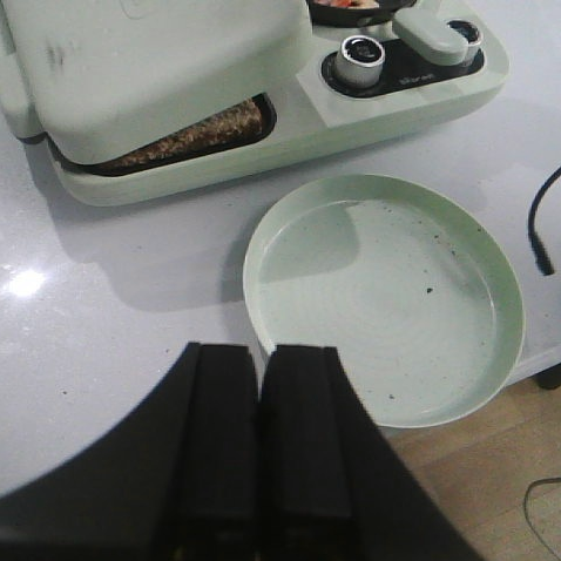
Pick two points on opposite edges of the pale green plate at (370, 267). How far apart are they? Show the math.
Physical size ≈ 18.2 cm
Opposite edges: (265, 216), (509, 373)
Apparent size = √((509 − 265)² + (373 − 216)²) = 290 px
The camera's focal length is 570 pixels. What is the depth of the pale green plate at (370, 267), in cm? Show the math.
Depth = focal length × physical size ÷ apparent size = 570 × 18.2 ÷ 290 = 35.8 cm
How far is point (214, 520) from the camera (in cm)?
7.1
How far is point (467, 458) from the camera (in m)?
1.112
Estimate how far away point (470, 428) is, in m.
1.143
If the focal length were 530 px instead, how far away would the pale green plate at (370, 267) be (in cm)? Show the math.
Depth = focal length × physical size ÷ apparent size = 530 × 18.2 ÷ 290 = 33.3 cm
